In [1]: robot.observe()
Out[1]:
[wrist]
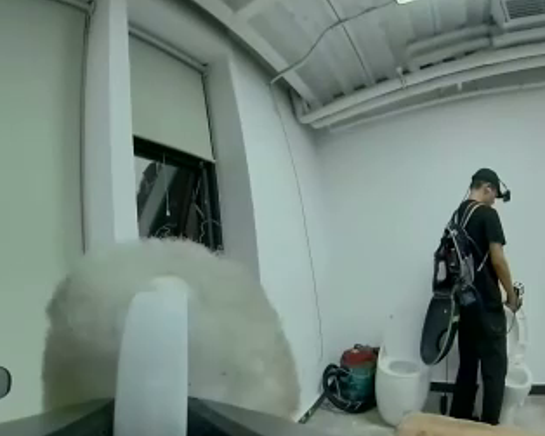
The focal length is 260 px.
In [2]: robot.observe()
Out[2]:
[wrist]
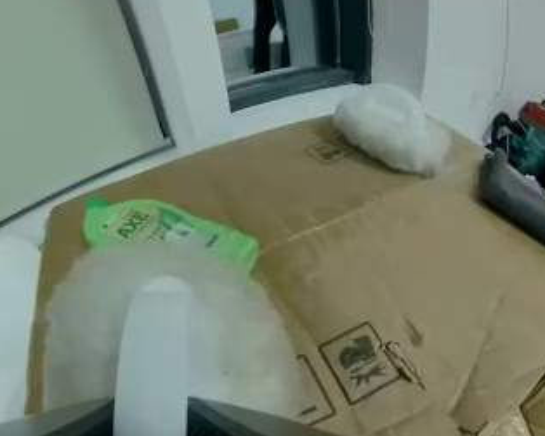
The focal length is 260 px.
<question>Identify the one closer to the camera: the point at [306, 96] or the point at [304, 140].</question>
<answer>point at [304, 140]</answer>
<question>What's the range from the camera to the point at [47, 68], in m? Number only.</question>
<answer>0.44</answer>
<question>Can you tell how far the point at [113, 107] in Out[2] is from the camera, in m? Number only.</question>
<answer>0.58</answer>
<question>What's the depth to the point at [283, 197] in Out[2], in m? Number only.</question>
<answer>0.35</answer>
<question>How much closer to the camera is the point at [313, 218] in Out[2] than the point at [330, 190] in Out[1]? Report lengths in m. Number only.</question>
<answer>2.53</answer>
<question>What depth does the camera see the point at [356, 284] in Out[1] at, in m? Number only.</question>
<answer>2.58</answer>
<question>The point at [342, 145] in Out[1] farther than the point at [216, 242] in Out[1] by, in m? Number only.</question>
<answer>1.31</answer>
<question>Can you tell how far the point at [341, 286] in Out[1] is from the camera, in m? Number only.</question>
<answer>2.63</answer>
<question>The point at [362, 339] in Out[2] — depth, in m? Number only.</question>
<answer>0.22</answer>
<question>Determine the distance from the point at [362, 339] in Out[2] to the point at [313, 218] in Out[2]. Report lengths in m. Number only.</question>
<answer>0.14</answer>
